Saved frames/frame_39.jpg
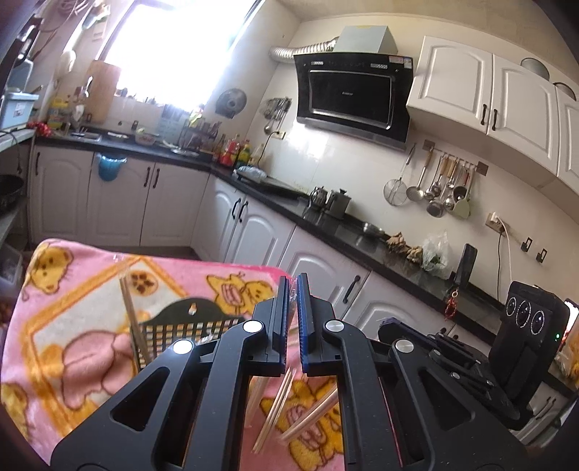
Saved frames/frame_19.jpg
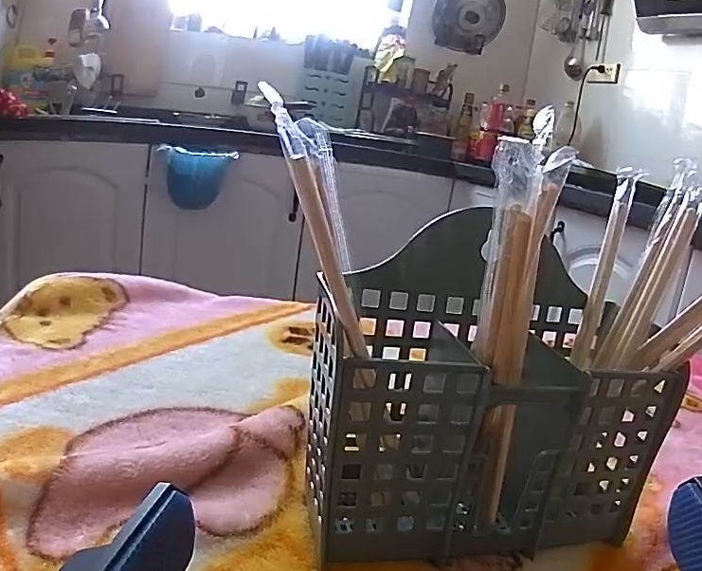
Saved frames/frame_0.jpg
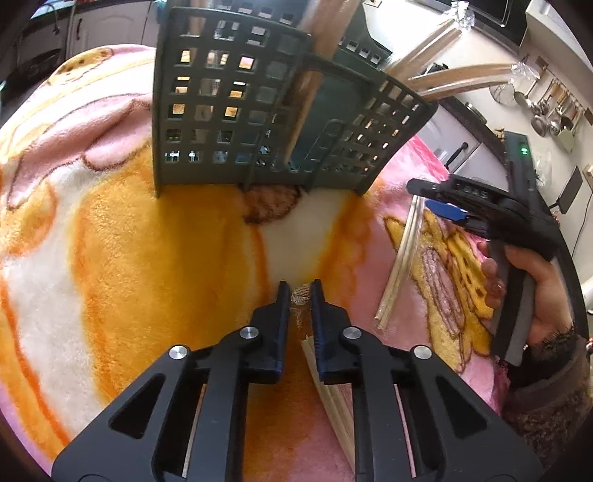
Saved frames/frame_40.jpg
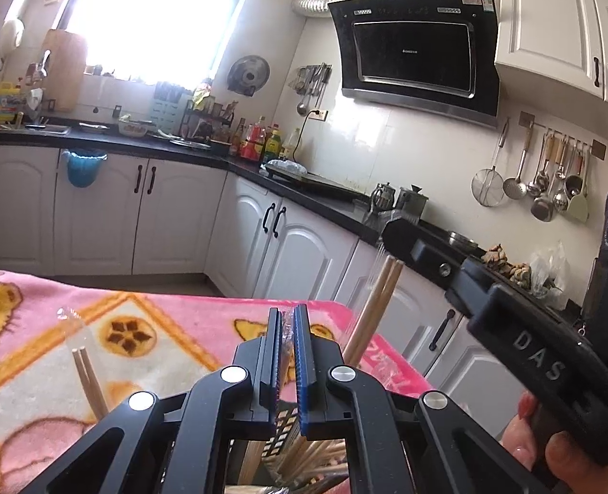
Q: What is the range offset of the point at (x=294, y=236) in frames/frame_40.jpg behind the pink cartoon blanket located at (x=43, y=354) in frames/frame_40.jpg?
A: 84.6 centimeters.
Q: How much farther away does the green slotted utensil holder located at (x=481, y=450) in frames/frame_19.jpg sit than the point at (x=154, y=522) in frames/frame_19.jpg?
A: 15.1 centimeters.
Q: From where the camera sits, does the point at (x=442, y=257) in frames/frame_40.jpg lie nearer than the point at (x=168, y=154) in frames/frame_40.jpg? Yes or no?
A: Yes.
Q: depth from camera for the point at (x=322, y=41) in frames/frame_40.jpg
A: 171.1 centimeters.
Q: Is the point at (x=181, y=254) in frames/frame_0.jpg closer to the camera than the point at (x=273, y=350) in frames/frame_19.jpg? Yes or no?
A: Yes.
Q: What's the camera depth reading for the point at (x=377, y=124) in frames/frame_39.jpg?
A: 118.0 centimeters.
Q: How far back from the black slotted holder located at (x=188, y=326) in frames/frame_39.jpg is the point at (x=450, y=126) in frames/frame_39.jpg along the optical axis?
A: 55.2 centimeters.
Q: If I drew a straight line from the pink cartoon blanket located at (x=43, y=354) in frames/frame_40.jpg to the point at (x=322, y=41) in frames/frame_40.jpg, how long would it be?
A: 220.9 centimeters.
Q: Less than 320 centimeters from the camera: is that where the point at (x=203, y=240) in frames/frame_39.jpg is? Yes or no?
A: Yes.
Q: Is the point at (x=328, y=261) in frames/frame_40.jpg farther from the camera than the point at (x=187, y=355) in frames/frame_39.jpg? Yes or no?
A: Yes.
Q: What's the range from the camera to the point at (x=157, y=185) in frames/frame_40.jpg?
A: 118.8 centimeters.
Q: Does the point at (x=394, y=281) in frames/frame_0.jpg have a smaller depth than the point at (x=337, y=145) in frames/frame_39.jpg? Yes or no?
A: Yes.
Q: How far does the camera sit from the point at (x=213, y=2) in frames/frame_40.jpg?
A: 141.6 centimeters.
